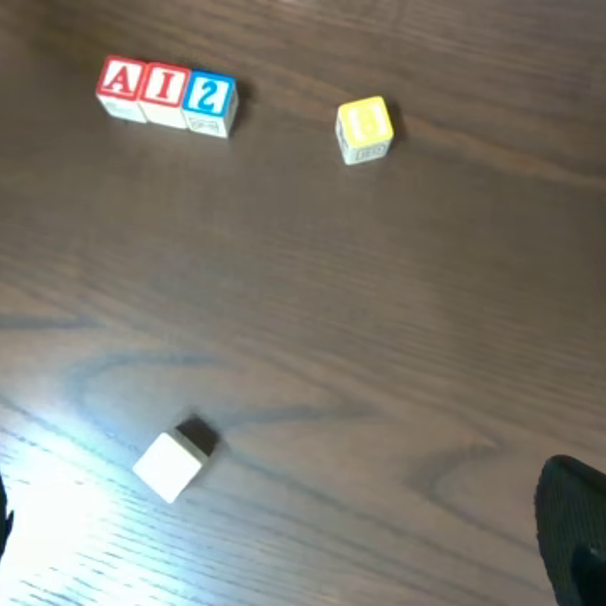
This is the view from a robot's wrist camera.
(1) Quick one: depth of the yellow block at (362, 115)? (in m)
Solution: Approximately 0.353 metres
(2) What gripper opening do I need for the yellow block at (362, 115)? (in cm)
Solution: Approximately 2.9 centimetres
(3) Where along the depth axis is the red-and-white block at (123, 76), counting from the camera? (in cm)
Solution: Approximately 36.6 centimetres
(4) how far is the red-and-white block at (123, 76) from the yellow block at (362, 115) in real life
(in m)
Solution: Approximately 0.162 metres
